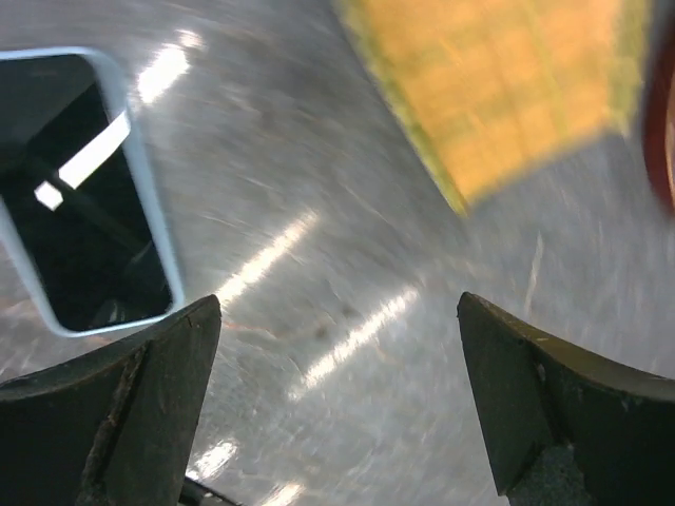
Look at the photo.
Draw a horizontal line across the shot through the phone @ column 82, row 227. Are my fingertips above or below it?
Below.
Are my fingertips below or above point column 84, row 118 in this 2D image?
Below.
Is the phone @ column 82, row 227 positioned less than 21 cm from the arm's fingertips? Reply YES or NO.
YES.
